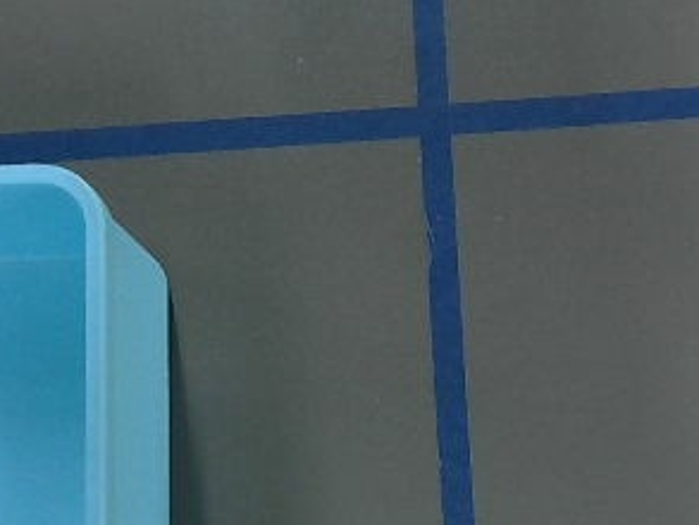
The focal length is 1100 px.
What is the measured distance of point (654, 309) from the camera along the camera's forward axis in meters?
0.353

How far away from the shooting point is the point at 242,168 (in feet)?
1.202

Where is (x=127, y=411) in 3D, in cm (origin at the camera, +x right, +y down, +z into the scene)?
(-5.6, 3.8, 28.2)

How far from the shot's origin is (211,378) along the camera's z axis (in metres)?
0.361

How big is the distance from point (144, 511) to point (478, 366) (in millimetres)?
116

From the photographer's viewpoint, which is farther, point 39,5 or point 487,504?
point 39,5

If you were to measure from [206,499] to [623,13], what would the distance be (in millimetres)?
210

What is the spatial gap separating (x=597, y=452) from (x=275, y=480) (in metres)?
0.105

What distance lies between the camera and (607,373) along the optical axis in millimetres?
352

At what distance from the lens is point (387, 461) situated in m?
0.354

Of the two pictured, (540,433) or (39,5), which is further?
(39,5)

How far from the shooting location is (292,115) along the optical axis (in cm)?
36.7

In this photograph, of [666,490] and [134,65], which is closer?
[666,490]

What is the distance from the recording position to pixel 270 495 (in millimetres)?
356

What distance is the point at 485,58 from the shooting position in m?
0.365

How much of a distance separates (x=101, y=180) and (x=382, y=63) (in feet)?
0.331

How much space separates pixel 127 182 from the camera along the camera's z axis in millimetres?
369

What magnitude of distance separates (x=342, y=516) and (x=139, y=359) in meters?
0.093

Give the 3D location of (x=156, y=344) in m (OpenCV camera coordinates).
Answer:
(-0.058, 0.025, 0.333)

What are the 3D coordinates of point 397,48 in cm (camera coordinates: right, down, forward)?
(1.6, -7.1, 36.7)

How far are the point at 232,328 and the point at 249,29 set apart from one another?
0.326ft
